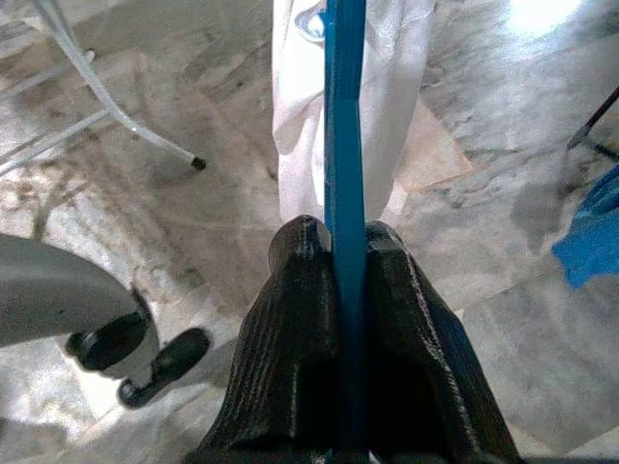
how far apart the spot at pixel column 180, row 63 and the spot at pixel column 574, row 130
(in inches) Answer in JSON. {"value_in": 44.9}
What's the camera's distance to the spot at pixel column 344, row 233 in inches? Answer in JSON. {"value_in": 2.9}
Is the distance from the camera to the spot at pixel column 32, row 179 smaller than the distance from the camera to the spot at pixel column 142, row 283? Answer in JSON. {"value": false}
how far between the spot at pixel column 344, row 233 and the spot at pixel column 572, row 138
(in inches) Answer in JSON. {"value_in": 47.8}
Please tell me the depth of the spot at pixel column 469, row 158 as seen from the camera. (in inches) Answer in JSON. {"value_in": 40.0}
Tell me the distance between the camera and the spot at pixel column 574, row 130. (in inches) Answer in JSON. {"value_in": 41.9}
